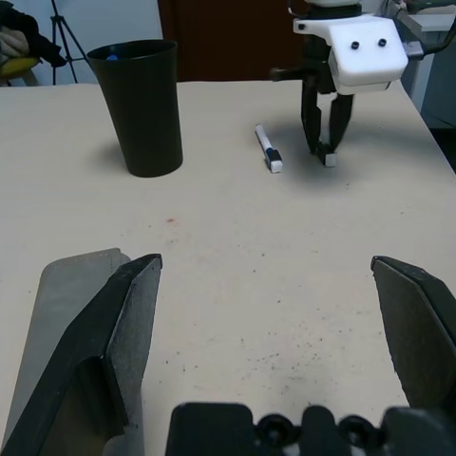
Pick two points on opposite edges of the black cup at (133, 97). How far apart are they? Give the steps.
Physical size ≈ 13.3 cm
Endpoints: (131, 42), (138, 175)
Apparent size = √((138 - 131)² + (175 - 42)²) = 133 px
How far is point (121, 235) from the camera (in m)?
0.303
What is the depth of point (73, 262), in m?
0.236
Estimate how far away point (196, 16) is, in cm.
161.2
